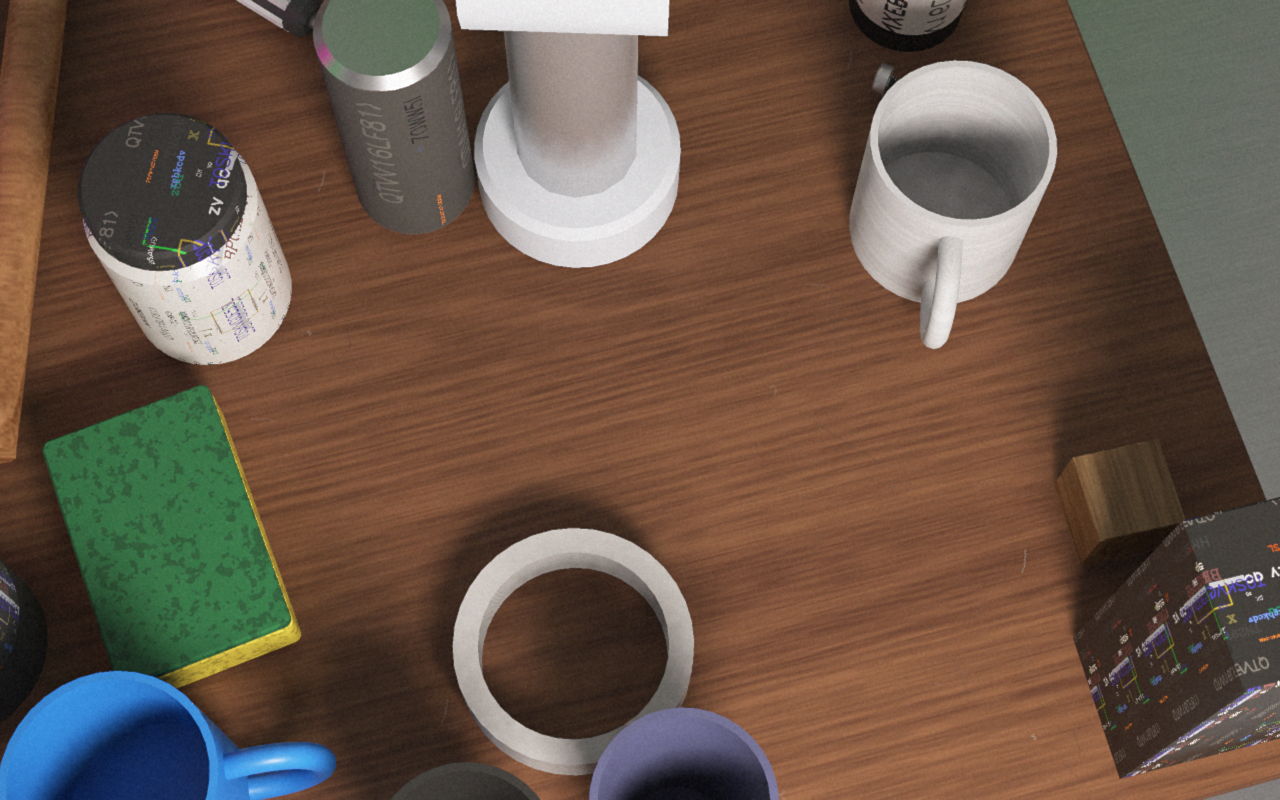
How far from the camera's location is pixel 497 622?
2.585 feet

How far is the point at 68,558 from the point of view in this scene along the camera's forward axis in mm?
796

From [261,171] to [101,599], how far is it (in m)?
0.212

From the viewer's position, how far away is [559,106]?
746mm

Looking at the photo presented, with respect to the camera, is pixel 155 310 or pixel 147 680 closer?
pixel 147 680

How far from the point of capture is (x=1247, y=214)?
1578 millimetres

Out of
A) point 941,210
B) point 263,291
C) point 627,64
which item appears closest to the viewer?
point 627,64

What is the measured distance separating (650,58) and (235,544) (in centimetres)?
29.5

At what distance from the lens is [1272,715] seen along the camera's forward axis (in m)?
0.690

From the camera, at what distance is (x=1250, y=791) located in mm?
1412

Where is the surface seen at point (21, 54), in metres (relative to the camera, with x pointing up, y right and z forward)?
(0.153, -0.275, 0.851)

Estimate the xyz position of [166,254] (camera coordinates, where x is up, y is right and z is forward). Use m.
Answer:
(0.055, -0.179, 0.726)

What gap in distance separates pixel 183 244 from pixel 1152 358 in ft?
1.349

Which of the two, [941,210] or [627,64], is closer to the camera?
[627,64]

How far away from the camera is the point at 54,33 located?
0.862 meters

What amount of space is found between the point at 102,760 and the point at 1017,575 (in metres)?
0.379

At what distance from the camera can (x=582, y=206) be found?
816 millimetres
